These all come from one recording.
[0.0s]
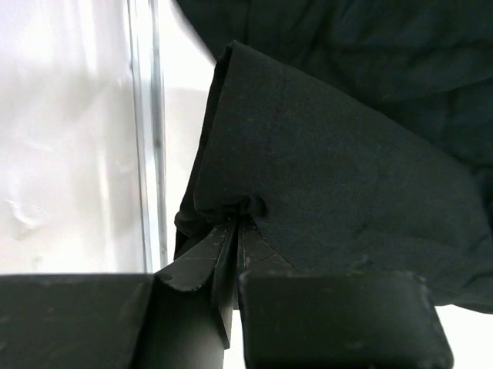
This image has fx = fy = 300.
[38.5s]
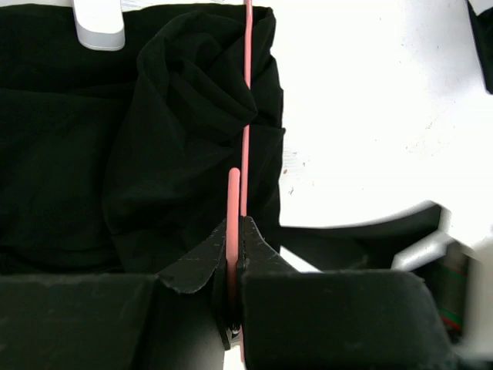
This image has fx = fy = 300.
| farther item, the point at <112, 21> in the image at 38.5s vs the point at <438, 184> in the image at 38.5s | the point at <438, 184> in the image at 38.5s |
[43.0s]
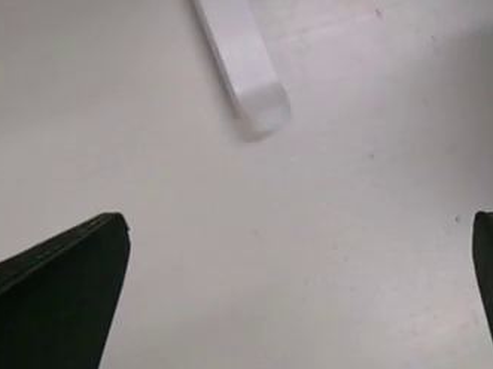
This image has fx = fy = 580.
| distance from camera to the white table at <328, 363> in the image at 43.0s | 38.3 cm |
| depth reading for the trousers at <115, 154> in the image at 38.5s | 23.4 cm |
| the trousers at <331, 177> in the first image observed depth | 17.5 cm |
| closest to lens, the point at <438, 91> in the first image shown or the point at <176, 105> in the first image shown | the point at <438, 91> in the first image shown |
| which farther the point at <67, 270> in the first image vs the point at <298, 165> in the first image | the point at <67, 270> in the first image |
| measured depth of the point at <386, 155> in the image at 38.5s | 38.7 cm |
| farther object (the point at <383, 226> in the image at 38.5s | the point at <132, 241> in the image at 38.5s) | the point at <132, 241> in the image at 38.5s |
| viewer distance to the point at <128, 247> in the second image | 24.2 cm |
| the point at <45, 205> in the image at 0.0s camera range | 19.7 cm |
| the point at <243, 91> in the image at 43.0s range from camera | 35.4 cm |
